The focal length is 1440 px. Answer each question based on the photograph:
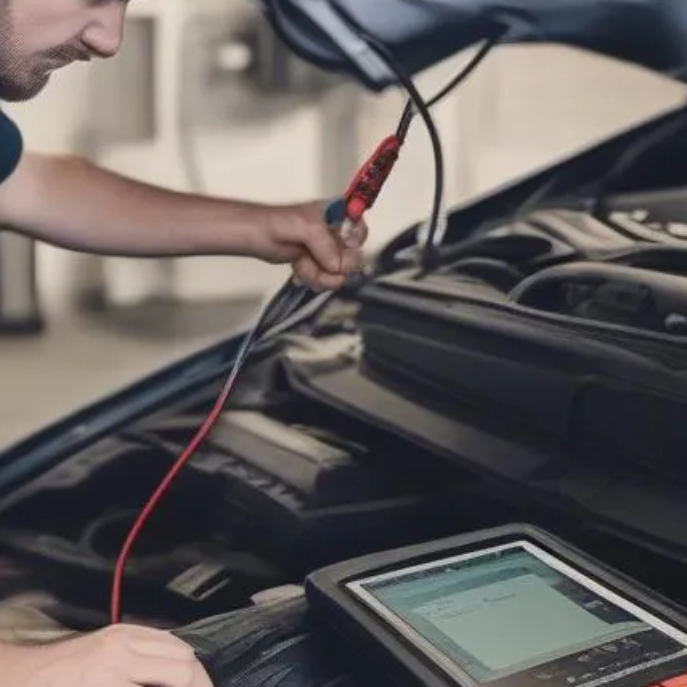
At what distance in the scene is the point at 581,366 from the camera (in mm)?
1245

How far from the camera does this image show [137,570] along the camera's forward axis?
1220 millimetres

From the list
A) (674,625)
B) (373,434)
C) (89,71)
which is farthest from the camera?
(89,71)

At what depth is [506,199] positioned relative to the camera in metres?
1.80

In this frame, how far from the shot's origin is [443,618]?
0.96 meters

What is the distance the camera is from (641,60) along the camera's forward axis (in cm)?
154

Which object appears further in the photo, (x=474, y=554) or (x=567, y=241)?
(x=567, y=241)

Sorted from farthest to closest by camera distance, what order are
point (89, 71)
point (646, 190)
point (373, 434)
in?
point (89, 71)
point (646, 190)
point (373, 434)

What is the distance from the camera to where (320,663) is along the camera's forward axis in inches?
39.7

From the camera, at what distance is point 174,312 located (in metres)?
4.39

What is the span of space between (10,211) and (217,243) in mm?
235

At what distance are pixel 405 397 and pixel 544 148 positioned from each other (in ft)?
11.2

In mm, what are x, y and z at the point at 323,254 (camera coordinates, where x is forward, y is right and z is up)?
(1418, -21, 87)

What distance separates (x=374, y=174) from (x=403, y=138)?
5 centimetres

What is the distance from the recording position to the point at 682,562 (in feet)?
3.53

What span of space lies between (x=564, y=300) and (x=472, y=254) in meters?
0.20

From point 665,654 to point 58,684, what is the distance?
1.24 ft

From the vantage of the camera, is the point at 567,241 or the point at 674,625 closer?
the point at 674,625

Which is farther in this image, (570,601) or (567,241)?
(567,241)

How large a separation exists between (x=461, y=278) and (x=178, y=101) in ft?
9.75

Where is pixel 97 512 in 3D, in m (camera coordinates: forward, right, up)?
(1.36, -0.23, -0.16)

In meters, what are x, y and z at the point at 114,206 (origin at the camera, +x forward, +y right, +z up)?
(1.55, -0.25, 0.15)

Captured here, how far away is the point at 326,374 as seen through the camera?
1465 millimetres
